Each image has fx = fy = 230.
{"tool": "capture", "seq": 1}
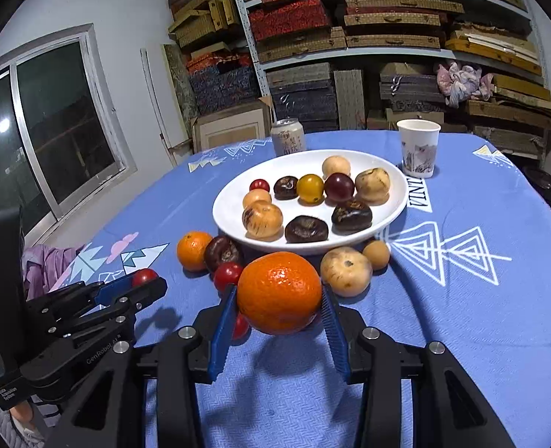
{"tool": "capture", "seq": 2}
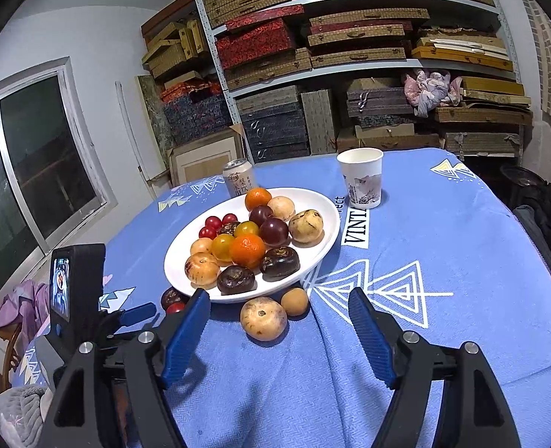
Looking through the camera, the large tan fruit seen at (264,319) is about one hundred ninety-four millimetres away.
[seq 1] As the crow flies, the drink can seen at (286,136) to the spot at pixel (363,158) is one hundred forty-eight millimetres.
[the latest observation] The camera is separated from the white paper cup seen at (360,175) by three hundred sixteen millimetres.
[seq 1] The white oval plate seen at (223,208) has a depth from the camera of three hundred four millimetres.
